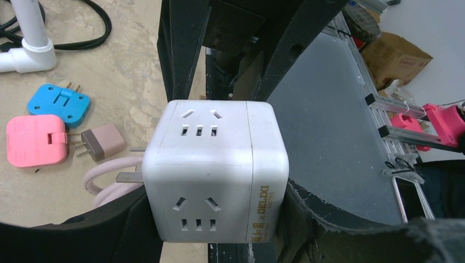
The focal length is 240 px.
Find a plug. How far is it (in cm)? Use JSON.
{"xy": [215, 164], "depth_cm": 8.9}
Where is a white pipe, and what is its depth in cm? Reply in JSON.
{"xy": [31, 58], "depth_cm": 33.0}
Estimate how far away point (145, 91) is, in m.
0.42
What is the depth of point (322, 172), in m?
0.50
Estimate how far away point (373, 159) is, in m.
0.59
